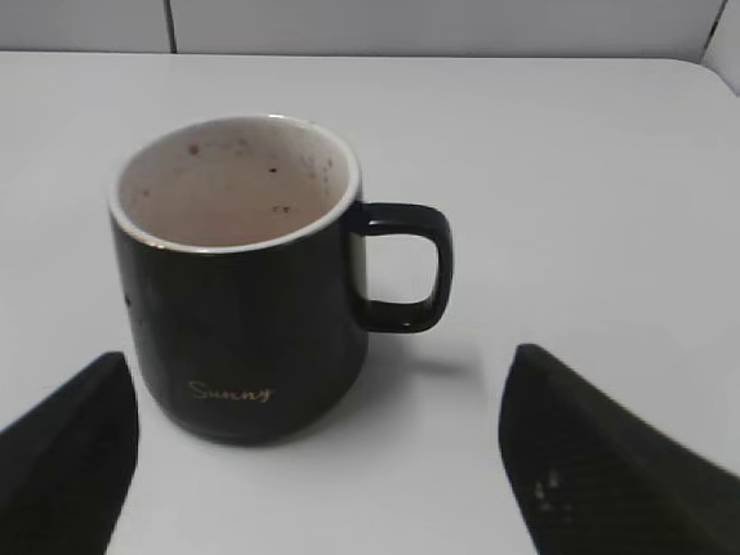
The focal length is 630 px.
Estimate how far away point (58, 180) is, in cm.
34.9
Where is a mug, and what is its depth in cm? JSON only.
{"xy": [239, 319], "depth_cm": 18.6}
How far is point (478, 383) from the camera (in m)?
0.247
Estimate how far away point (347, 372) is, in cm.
23.0
